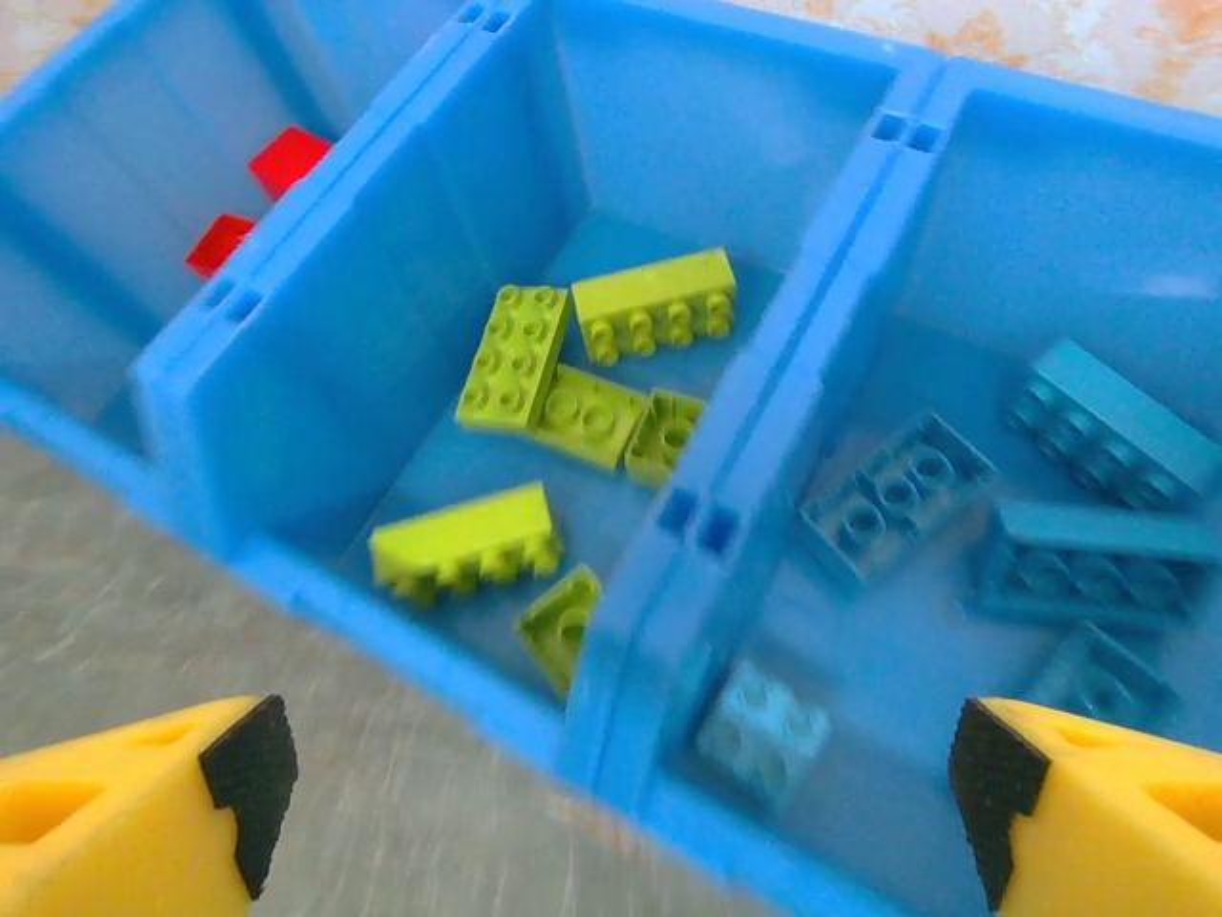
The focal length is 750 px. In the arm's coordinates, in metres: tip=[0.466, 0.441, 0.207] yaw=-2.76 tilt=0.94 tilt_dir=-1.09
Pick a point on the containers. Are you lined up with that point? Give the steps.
Containers: pixel (726, 516)
Going straight down, the gripper lands at: (681, 791)
Gap right in the image ≈ 0.016 m
Gap up in the image ≈ 0.055 m
Image right, in the arm's axes = (cos(yaw), sin(yaw)) = (cos(-2.76), sin(-2.76)) = (-0.928, -0.372)
Image up, in the arm's axes = (-sin(yaw), cos(yaw)) = (0.372, -0.928)
Move = gap right × image right + gap up × image up = 0.016 × (-0.928, -0.372) + 0.055 × (0.372, -0.928) = (0.006, -0.057) m
Target = tip + move = (0.466, 0.441) + (0.006, -0.057) = (0.472, 0.384) m
Length of the move = √(0.006² + (-0.057)²) = 0.057 m
Lined up (within 0.02 m)? 0.057 ≥ 0.02, so no
